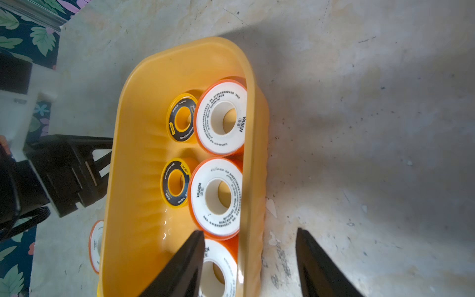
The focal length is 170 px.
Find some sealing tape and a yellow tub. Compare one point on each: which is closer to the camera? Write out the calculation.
Sealing tape: at (225, 97), depth ≈ 16.3 cm
Yellow tub: at (147, 229), depth ≈ 19.6 cm
Comparison: 16.3 < 19.6
Closer to the camera: sealing tape
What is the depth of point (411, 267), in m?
0.115
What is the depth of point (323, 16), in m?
0.156
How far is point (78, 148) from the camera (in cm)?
17.6
